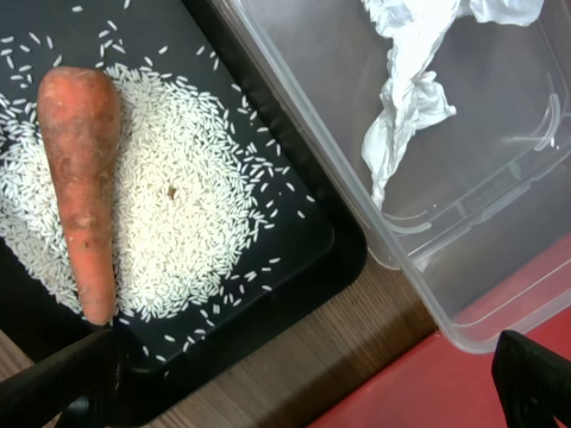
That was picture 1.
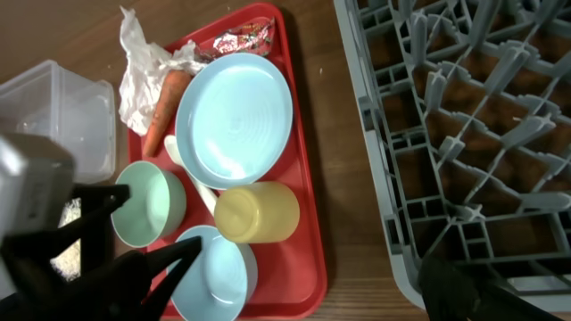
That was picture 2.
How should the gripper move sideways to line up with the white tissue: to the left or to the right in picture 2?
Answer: left
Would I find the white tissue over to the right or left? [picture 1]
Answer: right
